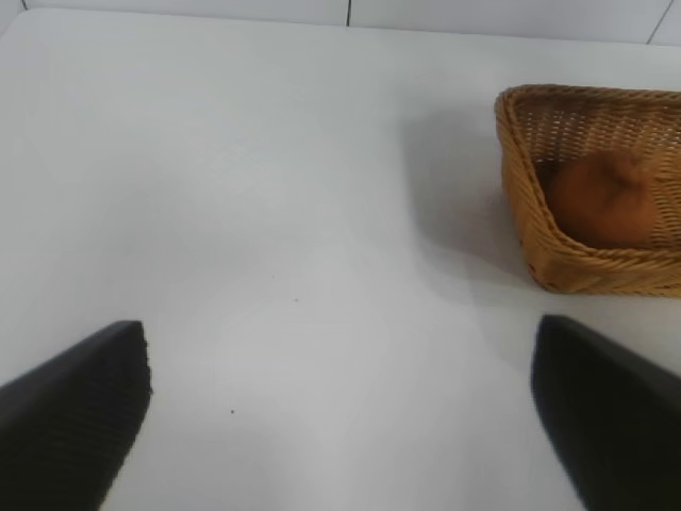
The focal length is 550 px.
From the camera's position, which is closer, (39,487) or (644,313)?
(39,487)

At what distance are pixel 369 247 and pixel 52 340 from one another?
0.24 m

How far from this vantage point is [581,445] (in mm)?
105

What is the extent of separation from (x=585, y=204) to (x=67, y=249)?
404 mm

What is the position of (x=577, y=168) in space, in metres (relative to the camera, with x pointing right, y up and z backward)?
(0.182, 0.058, -0.437)

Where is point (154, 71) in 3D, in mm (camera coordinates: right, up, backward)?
(-203, 179, -585)

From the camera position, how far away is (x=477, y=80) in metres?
0.62

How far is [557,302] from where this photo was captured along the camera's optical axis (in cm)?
43.4

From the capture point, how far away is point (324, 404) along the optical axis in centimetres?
37.1

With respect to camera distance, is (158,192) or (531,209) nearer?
(531,209)

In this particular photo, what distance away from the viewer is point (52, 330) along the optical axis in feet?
1.29

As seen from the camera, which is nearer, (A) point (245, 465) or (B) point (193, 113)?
(A) point (245, 465)

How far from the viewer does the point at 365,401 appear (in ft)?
1.23

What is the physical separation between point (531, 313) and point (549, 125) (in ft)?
0.57

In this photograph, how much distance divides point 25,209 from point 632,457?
1.600ft

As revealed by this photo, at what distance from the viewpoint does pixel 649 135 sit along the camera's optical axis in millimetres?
495

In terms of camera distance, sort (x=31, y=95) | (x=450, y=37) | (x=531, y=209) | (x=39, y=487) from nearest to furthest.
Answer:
(x=39, y=487) < (x=531, y=209) < (x=31, y=95) < (x=450, y=37)

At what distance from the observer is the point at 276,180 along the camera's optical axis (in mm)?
500

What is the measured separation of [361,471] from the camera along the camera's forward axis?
34.5 cm

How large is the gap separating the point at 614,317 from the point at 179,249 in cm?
34.7

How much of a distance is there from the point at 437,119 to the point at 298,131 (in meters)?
0.15

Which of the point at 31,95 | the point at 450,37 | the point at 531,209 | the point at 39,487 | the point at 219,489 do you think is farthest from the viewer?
the point at 450,37

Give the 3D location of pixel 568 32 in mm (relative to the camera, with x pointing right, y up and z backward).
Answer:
(274, 258, -684)
